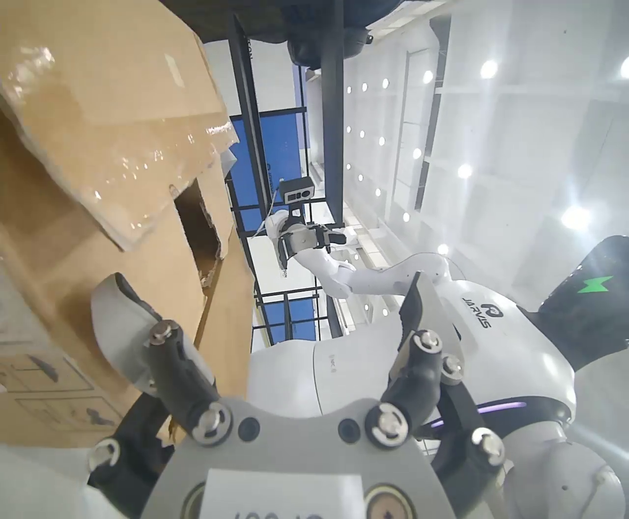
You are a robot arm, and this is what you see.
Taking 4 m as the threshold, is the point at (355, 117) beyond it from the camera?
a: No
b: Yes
b
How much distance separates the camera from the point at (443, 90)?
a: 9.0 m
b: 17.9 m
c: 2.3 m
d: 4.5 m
d
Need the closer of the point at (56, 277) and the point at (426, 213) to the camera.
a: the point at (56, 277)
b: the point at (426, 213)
a
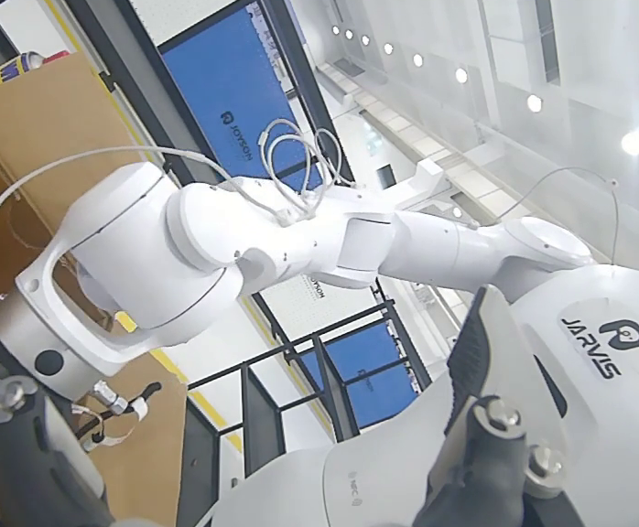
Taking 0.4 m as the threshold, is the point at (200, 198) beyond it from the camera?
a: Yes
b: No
b
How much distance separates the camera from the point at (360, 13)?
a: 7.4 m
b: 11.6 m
a
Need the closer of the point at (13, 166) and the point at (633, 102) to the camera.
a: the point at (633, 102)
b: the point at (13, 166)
b
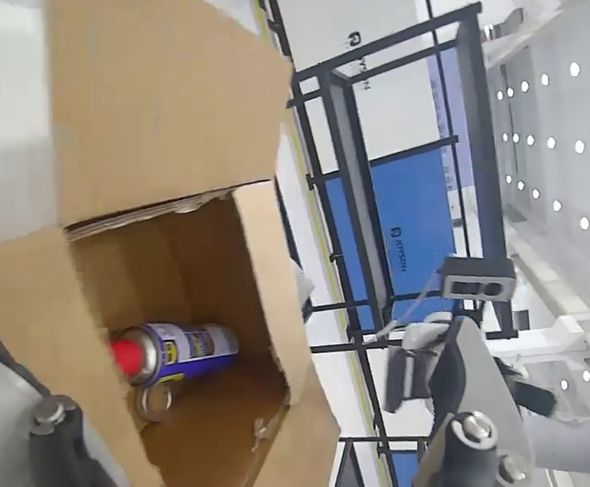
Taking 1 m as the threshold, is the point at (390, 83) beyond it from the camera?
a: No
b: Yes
b
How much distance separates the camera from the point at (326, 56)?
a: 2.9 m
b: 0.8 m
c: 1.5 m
a
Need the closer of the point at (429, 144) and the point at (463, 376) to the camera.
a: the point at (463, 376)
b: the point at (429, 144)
a
